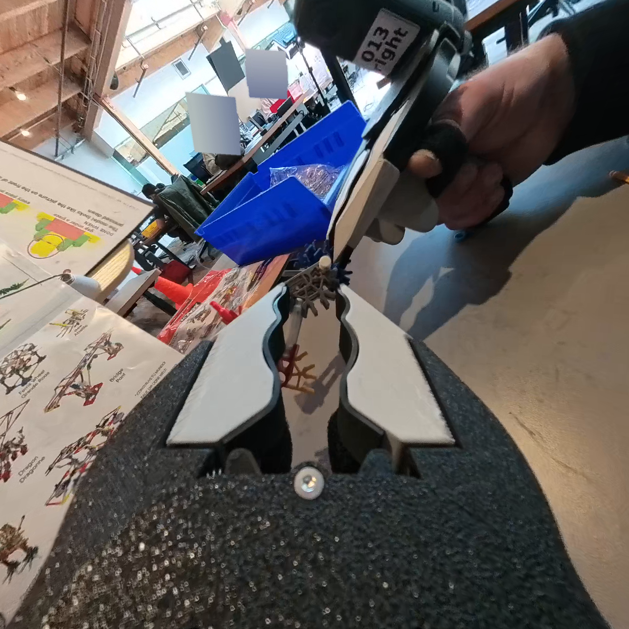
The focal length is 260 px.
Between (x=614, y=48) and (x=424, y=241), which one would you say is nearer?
(x=614, y=48)

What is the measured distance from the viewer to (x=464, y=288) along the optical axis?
0.205 meters

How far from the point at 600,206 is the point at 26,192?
51.3 centimetres

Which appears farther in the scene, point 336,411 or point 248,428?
point 336,411

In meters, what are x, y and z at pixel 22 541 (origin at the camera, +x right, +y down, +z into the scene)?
(-0.148, 0.115, 0.134)

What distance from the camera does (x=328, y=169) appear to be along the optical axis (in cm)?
44.6

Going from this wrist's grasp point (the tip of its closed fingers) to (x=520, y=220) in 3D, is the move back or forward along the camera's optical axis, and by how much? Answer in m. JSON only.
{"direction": "forward", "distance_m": 0.062}

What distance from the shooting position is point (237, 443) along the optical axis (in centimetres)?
6.4

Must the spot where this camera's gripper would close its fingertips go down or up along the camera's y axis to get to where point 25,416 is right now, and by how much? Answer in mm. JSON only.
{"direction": "down", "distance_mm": 77}

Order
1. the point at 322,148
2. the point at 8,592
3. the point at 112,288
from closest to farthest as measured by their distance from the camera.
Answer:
the point at 8,592 < the point at 112,288 < the point at 322,148

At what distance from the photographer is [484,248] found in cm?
21.8

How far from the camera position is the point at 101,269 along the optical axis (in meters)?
0.255

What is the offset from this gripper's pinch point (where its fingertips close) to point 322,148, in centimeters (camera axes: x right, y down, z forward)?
(1.5, -28.7, 33.1)

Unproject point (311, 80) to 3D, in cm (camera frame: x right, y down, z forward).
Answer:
(-2.7, -223.0, 251.7)

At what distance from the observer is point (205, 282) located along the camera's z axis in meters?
0.603

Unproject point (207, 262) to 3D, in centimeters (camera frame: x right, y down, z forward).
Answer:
(-153.0, -73.8, 377.4)

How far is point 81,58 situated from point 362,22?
7.700 metres

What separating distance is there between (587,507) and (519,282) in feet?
0.422

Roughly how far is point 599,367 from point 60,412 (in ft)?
0.987

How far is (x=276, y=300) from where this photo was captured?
4.62 inches

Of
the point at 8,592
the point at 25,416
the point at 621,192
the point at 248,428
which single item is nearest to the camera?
the point at 248,428

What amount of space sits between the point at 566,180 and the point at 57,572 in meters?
0.333

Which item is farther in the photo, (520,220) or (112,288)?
(112,288)

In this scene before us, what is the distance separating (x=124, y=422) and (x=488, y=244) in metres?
0.258

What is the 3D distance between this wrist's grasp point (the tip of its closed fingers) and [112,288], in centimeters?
22.0

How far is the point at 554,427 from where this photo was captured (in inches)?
5.02

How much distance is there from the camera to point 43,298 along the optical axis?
21.0 centimetres
